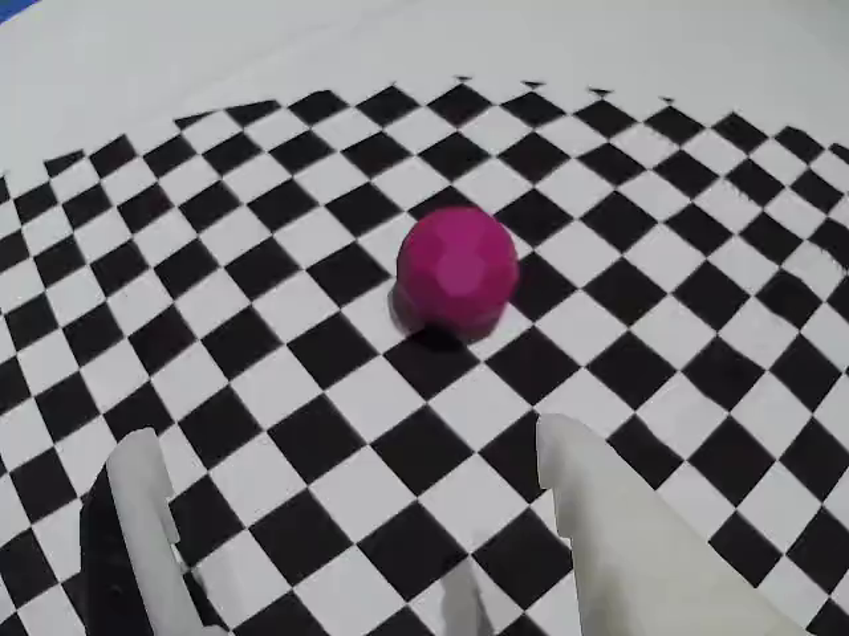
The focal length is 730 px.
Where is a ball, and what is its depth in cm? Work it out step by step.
Pixel: (458, 264)
Opposite edges: (399, 252), (517, 283)
Size in pixels = sqrt((517 - 399)^2 + (283 - 252)^2) = 122 px
Real size ≈ 3.3 cm
Distance from the camera = focal length * real size / size in pixels = 730 * 3.3 / 122 = 19.7 cm
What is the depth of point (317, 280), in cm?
22.1
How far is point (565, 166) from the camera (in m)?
0.253
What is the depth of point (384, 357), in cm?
20.5
